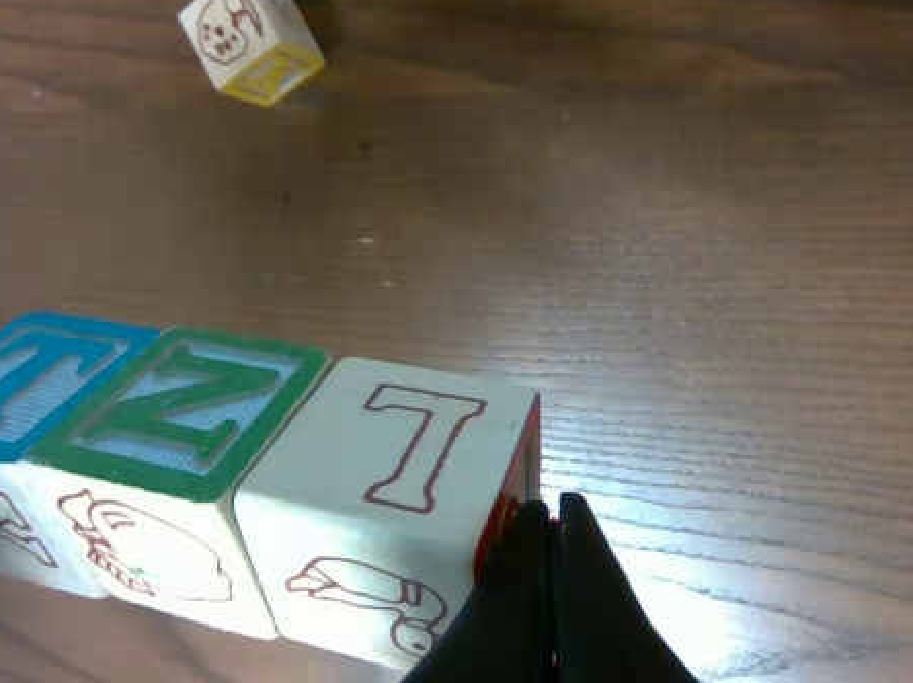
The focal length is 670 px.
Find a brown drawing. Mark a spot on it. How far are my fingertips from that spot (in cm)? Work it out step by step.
Where the fingertips would meet: pixel (530, 555), depth ~ 9.5 cm
Brown drawing: pixel (148, 552), depth ~ 8.7 cm
Forward = object depth - fingertip depth = 8.7 - 9.5 = -0.8 cm
Right of the fingertips ~ -5.0 cm
Down from the fingertips ~ -0.3 cm
Distance = sqrt(forward**2 + right**2 + down**2) = sqrt((-0.8)**2 + (-5.0)**2 + (-0.3)**2) = 5.1 cm
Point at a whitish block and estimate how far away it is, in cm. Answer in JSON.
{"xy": [384, 489], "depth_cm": 7.7}
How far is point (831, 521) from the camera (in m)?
0.22
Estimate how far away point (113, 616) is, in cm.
29.5
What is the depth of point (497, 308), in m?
0.24
